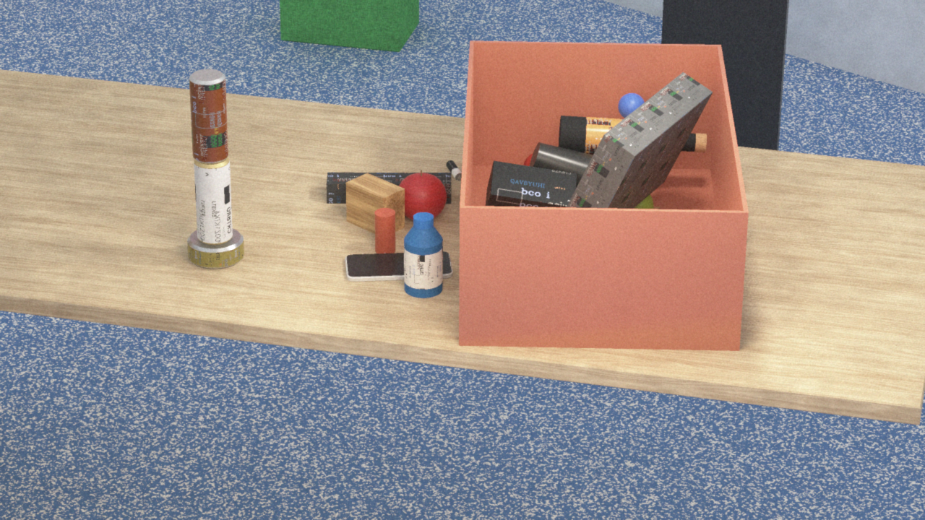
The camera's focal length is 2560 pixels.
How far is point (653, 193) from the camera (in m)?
4.090
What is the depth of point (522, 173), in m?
3.919
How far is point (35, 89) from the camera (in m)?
4.448
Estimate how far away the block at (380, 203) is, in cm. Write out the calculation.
Actual span ~ 9.3 cm
Endpoints: (346, 203), (404, 203)
Span in the image = 404 - 346 = 58 px
Depth = focal length * actual span / span in the image = 2560 * 9.3 / 58 = 410.5 cm
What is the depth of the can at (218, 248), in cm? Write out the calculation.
Actual span ~ 8.3 cm
Endpoints: (188, 250), (243, 248)
Span in the image = sqrt((243 - 188)**2 + (250 - 248)**2) = 55 px
Depth = focal length * actual span / span in the image = 2560 * 8.3 / 55 = 386.3 cm
